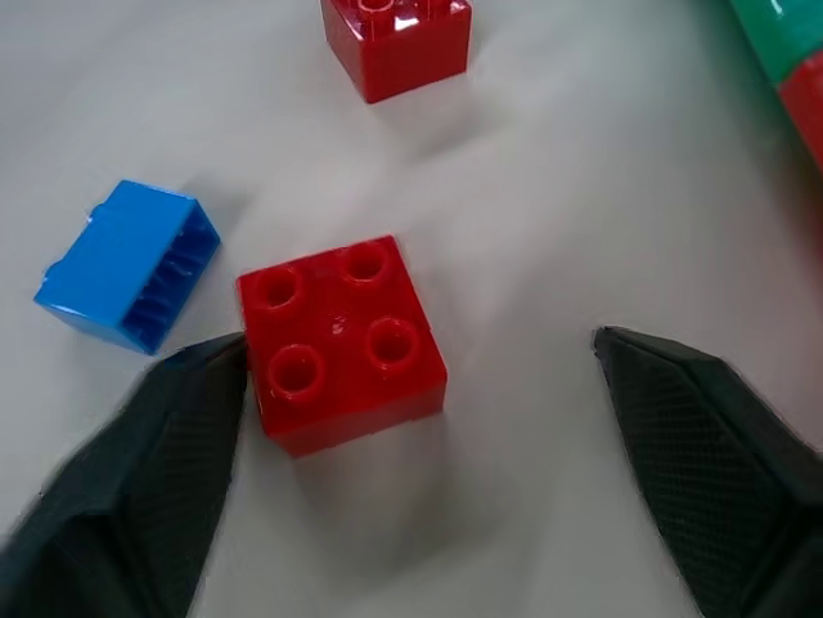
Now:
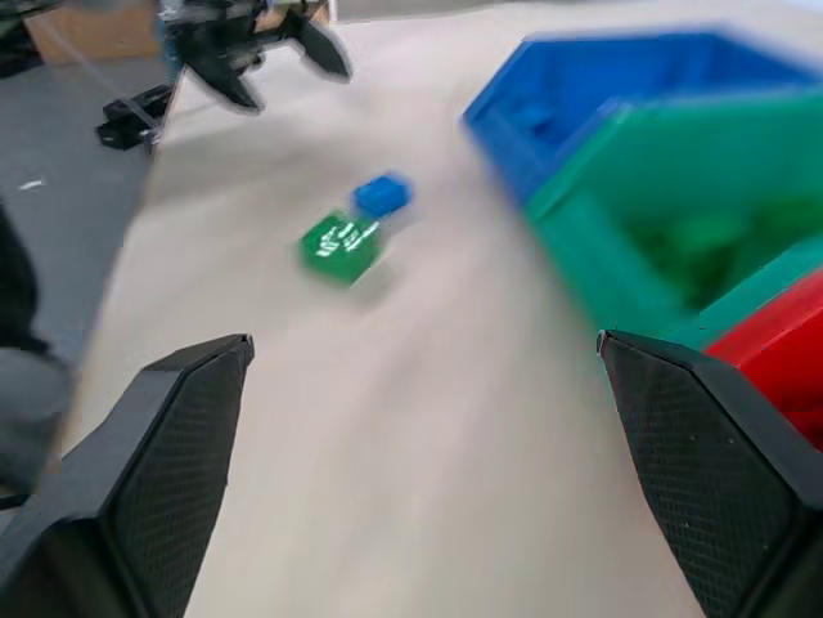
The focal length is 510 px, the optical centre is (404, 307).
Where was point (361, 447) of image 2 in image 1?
[319, 139]
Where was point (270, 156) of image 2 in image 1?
out of view
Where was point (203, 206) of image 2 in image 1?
out of view
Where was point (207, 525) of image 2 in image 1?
on the gripper
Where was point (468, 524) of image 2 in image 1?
[446, 244]
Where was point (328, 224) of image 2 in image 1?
out of view
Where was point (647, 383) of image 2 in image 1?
on the gripper
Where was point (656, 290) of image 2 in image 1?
out of view
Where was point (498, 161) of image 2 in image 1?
out of view
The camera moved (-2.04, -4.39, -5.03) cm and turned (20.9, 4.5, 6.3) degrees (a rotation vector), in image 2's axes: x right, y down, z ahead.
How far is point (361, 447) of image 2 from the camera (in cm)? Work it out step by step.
Same point in image 1: (319, 139)
Lens distortion: small
With the camera's turn undone = (319, 139) rotated by (-20.9, -4.5, -6.3) degrees = (274, 341)
Shift in y = 341 - 447 = -106 px
Pixels from centre = 341 - 307 = 34 px
Depth = (focal length × move down - pixels from centre × move ahead) / shift = (510 × (-4.39) - 34 × (-5.03)) / (-106) = (-2238.9 - (-171.02)) / (-106) = -2067.88 / (-106) = 19.5 cm
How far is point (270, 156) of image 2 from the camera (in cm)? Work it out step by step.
Same point in image 1: out of view, so can't triangulate
Depth ≈ 37.2 cm
